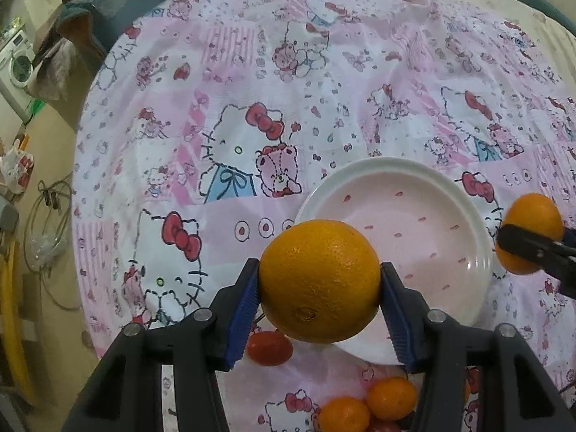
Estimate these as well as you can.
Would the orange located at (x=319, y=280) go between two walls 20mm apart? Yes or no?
no
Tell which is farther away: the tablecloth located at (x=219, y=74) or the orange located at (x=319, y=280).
the tablecloth
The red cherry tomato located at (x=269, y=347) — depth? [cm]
17.2cm
